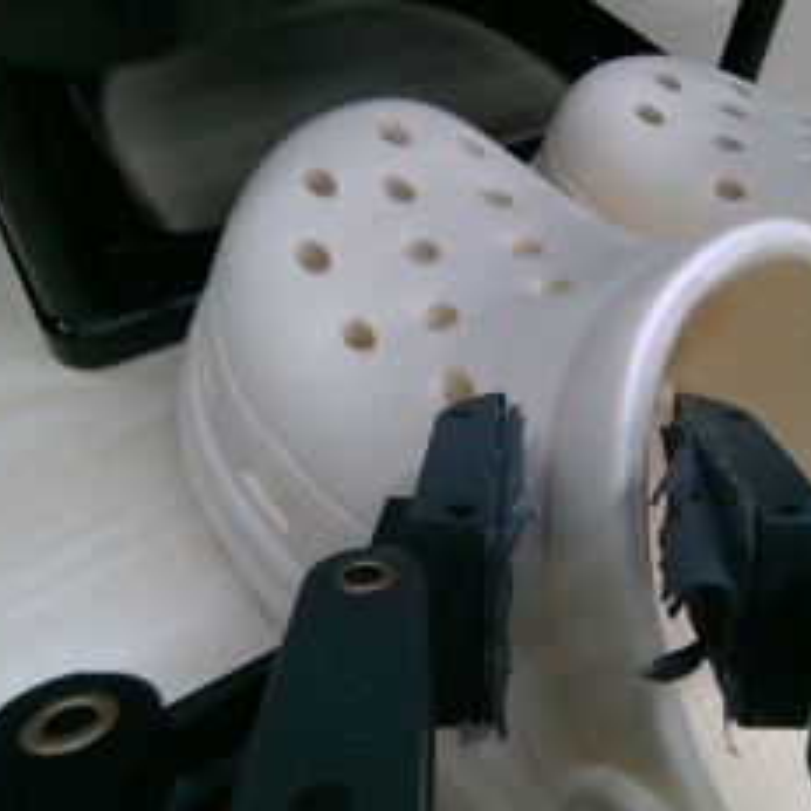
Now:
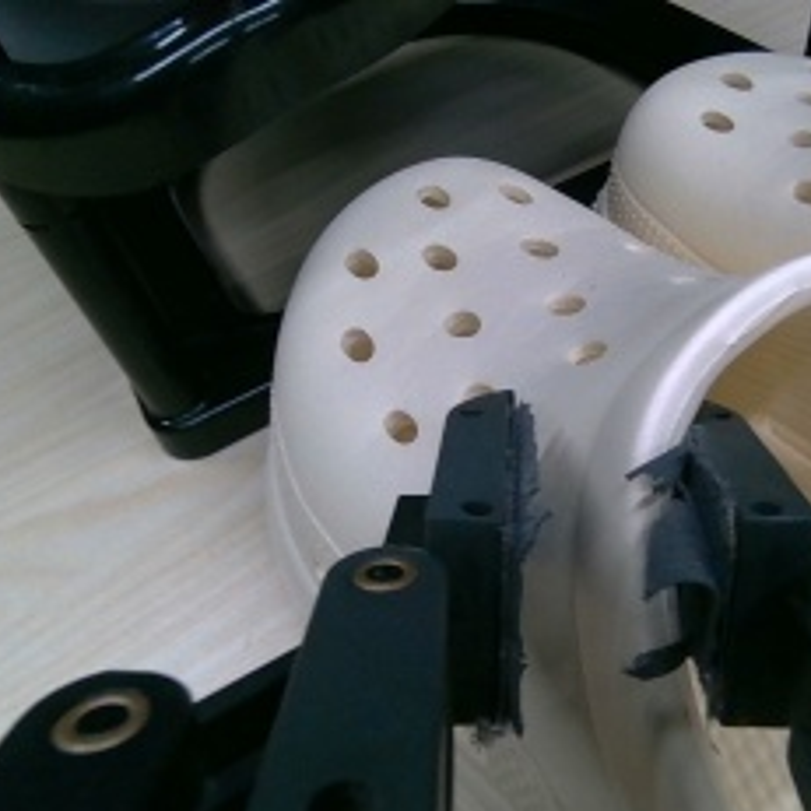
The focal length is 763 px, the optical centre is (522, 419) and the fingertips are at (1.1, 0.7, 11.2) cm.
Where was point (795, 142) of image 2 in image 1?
[716, 143]
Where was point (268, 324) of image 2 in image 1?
[179, 242]
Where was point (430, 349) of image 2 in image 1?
[389, 269]
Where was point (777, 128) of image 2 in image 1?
[701, 129]
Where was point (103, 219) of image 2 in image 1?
[32, 95]
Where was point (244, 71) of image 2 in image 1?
out of view
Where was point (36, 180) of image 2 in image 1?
out of view
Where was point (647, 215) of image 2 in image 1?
[576, 192]
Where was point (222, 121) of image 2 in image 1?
[183, 19]
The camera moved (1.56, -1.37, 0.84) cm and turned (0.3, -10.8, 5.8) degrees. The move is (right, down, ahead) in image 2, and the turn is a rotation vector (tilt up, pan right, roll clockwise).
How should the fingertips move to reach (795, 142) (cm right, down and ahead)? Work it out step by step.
Match in image 1: (716, 143)
Lens distortion: small
Corrected for the turn = (716, 143) rotated by (-0.3, 10.8, -5.8) degrees = (846, 103)
Disparity in x = 846 − 795 = 51 px
Pixels from centre = 846 − 522 = 324 px
Depth = (focal length × move right − pixels from centre × move ahead) / disparity = (763 × 1.56 − 324 × 0.84) / 51 = (1190.28 − 272.16) / 51 = 918.12 / 51 = 18.0 cm
Right of the camera = (x − centre x) × depth / focal length = (795 − 522) × 18.0 / 763 = 6.4 cm
Down from the camera = (y − centre y) × depth / focal length = (142 − 419) × 18.0 / 763 = -6.5 cm
From the fingertips = (right, down, depth) − fingertips = (6.4, -6.5, 18.0) − (1.1, 0.7, 11.2) = (5.3, -7.2, 6.8) cm
Between the fingers? no
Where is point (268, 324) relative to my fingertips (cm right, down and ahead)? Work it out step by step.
Match in image 1: (179, 242)
Lens distortion: small
Corrected for the turn = (179, 242) rotated by (-0.3, 10.8, -5.8) degrees = (326, 284)
Disparity in x = 326 − 268 = 58 px
Pixels from centre = 326 − 522 = -196 px
Depth = (focal length × move right − pixels from centre × move ahead) / disparity = (763 × 1.56 − (-196) × 0.84) / 58 = (1190.28 − (-164.64)) / 58 = 1354.92 / 58 = 23.4 cm
Right of the camera = (x − centre x) × depth / focal length = (268 − 522) × 23.4 / 763 = -7.8 cm
Down from the camera = (y − centre y) × depth / focal length = (324 − 419) × 23.4 / 763 = -2.9 cm
From the fingertips = (right, down, depth) − fingertips = (-7.8, -2.9, 23.4) − (1.1, 0.7, 11.2) = (-8.9, -3.6, 12.2) cm
Between the fingers? no
